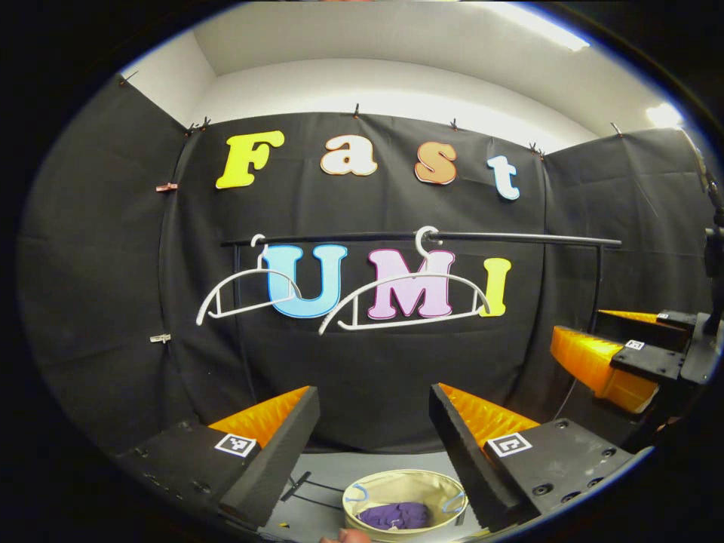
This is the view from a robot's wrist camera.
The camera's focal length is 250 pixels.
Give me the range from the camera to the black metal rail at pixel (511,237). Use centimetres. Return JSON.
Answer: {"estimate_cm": 39.3}
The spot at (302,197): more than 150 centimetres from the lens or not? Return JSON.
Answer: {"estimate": false}
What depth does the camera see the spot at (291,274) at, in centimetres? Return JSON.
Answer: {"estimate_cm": 89.1}
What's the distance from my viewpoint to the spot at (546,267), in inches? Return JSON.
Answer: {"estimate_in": 38.2}
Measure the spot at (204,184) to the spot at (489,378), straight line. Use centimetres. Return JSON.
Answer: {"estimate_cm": 170.1}
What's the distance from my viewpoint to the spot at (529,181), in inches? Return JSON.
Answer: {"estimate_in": 37.6}
